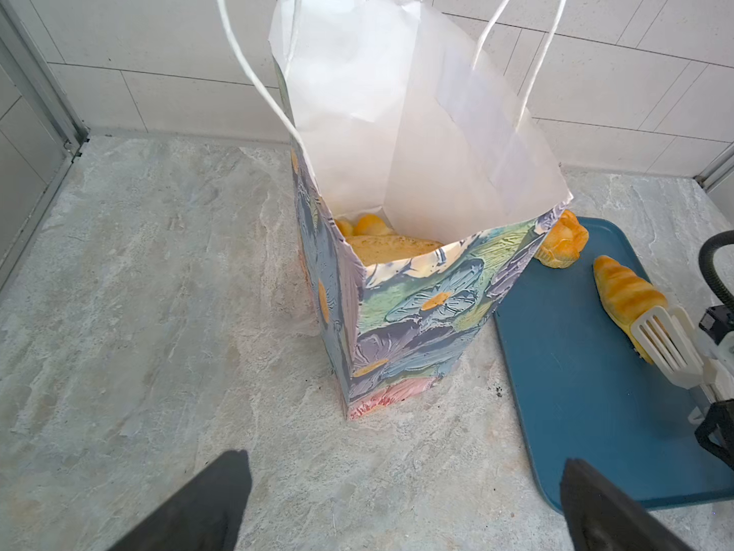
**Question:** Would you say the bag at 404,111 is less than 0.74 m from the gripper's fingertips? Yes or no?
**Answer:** yes

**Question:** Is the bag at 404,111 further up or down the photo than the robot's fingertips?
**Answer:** up

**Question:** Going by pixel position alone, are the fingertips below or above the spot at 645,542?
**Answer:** above

